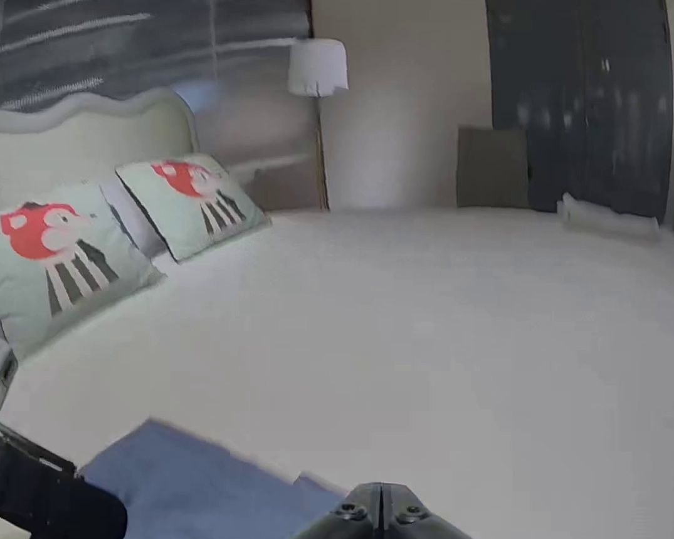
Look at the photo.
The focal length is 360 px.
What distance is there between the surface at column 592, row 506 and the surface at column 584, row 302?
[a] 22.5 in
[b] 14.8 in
[b]
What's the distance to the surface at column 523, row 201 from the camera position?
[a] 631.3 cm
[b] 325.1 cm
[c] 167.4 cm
[c]
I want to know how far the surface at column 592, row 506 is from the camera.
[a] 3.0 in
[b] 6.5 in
[b]
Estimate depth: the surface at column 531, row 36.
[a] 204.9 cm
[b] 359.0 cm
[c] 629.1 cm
[a]
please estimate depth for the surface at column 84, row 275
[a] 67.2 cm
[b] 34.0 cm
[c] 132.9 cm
[a]
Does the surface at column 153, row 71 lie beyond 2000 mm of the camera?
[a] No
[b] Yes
[a]
